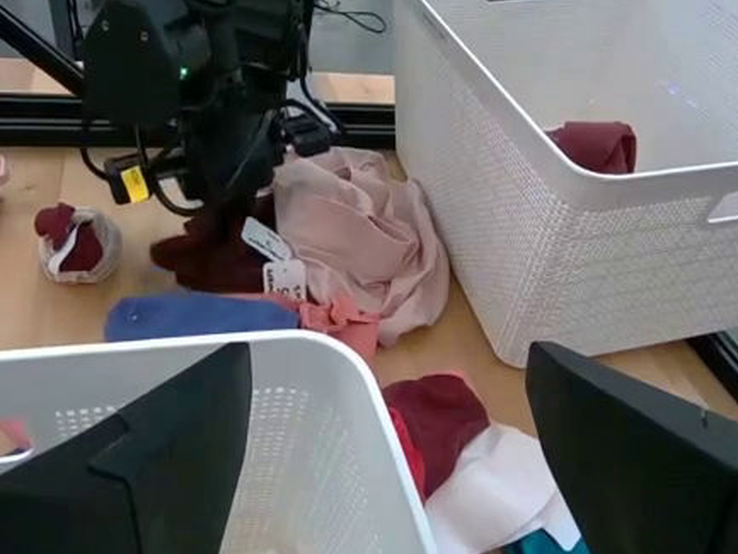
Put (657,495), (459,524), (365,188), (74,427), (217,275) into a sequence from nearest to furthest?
1. (657,495)
2. (74,427)
3. (459,524)
4. (217,275)
5. (365,188)

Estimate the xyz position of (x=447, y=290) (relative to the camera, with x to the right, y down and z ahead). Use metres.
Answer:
(0.070, 0.012, 0.511)

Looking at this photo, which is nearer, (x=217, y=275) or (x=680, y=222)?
(x=680, y=222)

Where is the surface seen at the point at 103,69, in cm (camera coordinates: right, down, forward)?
(-15.9, -12.4, 32.0)

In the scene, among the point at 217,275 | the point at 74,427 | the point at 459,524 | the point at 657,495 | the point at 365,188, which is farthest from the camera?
the point at 365,188

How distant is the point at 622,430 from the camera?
78mm

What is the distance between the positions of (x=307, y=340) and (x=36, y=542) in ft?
0.47

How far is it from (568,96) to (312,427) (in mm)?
618

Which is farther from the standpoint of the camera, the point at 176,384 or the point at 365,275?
the point at 365,275

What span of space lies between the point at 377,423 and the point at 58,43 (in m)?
1.93

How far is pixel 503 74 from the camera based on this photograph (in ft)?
2.13

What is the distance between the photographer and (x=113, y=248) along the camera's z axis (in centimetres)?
44.0

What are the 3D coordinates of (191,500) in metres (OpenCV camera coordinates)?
(-0.024, 0.030, 0.072)

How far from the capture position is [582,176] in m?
0.31

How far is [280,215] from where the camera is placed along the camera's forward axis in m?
0.47

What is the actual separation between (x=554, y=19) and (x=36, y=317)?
60.2cm

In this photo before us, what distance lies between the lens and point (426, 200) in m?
0.58

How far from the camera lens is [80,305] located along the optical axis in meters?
0.43

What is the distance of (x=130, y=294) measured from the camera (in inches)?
17.68

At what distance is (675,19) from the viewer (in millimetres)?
579

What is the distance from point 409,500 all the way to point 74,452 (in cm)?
10.8

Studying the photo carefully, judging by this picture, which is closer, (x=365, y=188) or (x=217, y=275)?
(x=217, y=275)

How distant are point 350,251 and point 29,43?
13.91 inches
